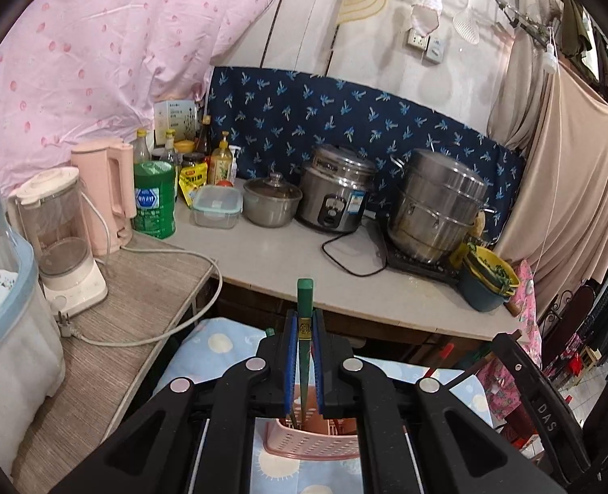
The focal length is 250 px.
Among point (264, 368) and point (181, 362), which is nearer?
point (264, 368)

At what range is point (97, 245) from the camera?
1.316 feet

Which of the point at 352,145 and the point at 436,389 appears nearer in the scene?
the point at 436,389

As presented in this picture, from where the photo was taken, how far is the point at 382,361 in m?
0.468

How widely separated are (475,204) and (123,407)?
0.920 meters

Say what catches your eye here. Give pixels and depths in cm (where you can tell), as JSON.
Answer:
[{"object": "counter", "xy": [288, 252], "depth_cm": 67.3}, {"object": "pink kettle", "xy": [107, 196], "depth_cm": 38.0}, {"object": "pink perforated utensil basket", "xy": [312, 443], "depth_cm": 22.5}, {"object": "rice cooker", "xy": [336, 196], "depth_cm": 73.7}, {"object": "green chopstick", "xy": [305, 301]}, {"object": "steamer pot", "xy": [437, 208], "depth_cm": 62.5}]

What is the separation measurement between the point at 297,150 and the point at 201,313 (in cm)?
78.9

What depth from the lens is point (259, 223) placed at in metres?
0.757

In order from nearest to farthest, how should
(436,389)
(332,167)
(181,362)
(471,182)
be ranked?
(436,389) < (181,362) < (471,182) < (332,167)

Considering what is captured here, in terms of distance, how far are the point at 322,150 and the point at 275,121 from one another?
0.339 metres

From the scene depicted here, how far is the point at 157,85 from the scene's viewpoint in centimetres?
58.9

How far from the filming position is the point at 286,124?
3.005ft

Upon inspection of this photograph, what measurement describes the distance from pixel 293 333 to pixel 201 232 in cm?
62.5

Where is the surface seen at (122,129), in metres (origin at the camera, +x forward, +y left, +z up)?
(0.511, 0.524, 0.341)

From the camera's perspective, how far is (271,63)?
0.857 m

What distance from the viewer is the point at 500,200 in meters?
0.816

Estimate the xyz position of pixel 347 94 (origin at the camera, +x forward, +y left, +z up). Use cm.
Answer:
(80.8, -16.7, 58.3)

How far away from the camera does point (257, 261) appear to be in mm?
609
